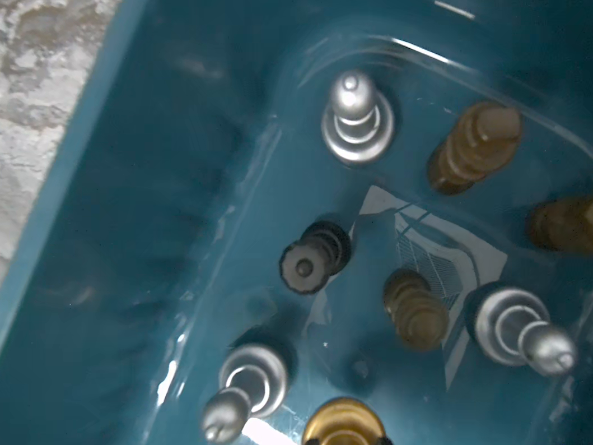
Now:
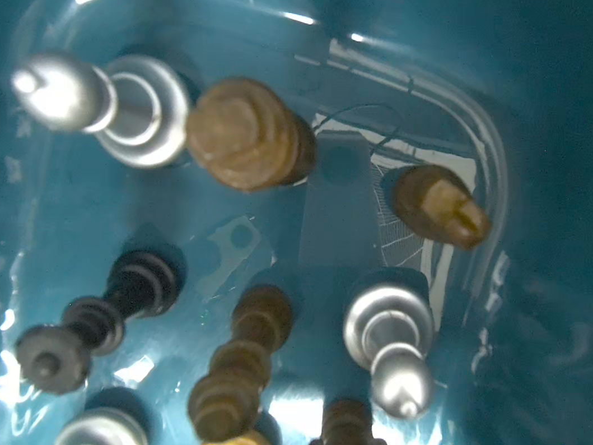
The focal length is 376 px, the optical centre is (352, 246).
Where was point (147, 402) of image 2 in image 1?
[295, 353]
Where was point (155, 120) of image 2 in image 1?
[374, 129]
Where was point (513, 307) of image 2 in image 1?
out of view
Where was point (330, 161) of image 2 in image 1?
[485, 187]
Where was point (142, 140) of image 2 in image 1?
[361, 141]
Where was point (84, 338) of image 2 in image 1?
[323, 261]
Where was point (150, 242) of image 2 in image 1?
[334, 220]
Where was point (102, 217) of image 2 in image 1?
[305, 194]
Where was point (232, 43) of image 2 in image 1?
[430, 91]
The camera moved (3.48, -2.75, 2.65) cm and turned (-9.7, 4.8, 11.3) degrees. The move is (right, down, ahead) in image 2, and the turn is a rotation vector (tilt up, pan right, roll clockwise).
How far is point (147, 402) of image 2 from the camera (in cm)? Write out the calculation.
Match in image 1: (295, 353)
Lens distortion: small, but non-square pixels can throw off triangulation
Depth by eye ≈ 11.2 cm
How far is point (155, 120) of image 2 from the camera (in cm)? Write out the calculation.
Match in image 1: (374, 129)
Lens distortion: small, but non-square pixels can throw off triangulation
Depth by eye ≈ 8.8 cm
